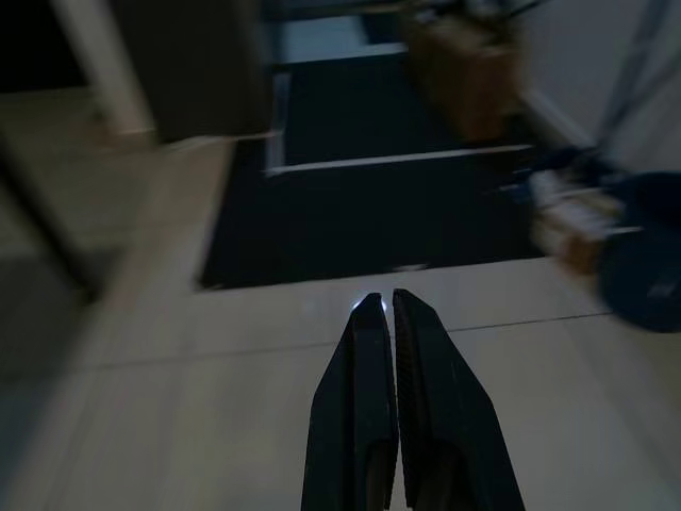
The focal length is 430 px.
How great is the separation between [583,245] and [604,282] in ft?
0.328

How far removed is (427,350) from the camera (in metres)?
0.080

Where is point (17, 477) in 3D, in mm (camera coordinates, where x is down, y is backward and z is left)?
(442, -848, 628)

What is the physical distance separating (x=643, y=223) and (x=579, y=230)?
19.5cm

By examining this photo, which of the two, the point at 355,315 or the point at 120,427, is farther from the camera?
the point at 120,427

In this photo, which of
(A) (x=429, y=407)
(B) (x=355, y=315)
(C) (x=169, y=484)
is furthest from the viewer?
(C) (x=169, y=484)

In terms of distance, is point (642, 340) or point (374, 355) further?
point (642, 340)

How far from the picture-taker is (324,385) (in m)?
0.082

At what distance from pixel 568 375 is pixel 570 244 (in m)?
0.342

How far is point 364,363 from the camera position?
0.266 ft

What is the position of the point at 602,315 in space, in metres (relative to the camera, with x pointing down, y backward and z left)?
(0.152, -1.000, -0.605)

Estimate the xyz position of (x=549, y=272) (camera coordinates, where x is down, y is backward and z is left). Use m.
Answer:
(0.057, -1.112, -0.535)

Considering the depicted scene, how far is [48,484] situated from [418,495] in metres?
1.036

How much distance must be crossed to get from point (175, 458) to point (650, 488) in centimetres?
87.0

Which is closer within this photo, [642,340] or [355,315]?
[355,315]

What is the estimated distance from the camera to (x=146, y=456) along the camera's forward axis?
850mm

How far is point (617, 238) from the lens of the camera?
942 mm

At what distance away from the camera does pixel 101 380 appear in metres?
0.976

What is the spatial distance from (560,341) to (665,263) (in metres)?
0.255

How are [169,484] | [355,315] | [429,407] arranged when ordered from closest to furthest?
[429,407]
[355,315]
[169,484]

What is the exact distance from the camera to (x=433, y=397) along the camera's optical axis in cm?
7.2

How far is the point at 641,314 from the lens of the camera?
3.089ft

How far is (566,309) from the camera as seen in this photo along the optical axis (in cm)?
102.0
